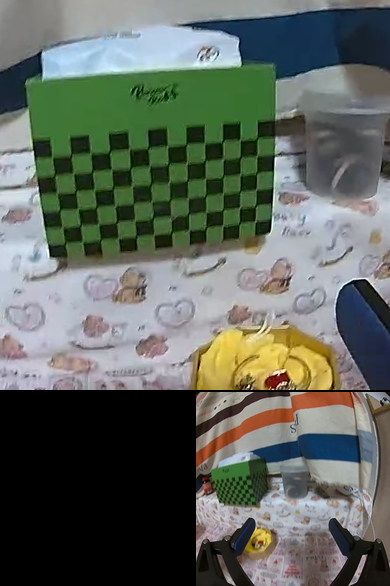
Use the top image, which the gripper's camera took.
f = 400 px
> What distance separates the green checkered tissue box at (153, 172) from the patterned tablecloth at (100, 316)? Roughly is fine.
around 14cm
> Ignore everything else; how wide is the green checkered tissue box at (153, 172)? Roughly is fine.
around 17cm
> Give me the depth of the patterned tablecloth at (100, 316). Roughly is fine.
around 33cm
> How far does the camera sit from the green checkered tissue box at (153, 172)? Roughly is fine.
around 28cm
